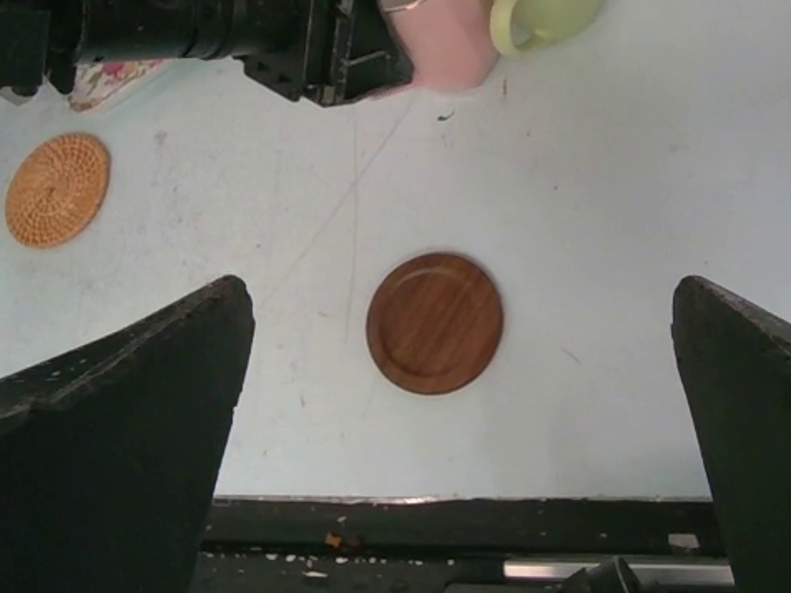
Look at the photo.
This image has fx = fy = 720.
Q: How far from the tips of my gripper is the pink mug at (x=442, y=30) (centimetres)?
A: roughly 28.9 cm
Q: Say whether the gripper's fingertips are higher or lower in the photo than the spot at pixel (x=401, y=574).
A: higher
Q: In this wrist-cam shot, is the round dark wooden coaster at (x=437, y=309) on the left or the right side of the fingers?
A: left
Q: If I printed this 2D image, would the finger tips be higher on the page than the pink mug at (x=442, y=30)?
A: no
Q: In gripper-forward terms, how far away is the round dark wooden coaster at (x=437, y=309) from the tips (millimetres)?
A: roughly 158 mm
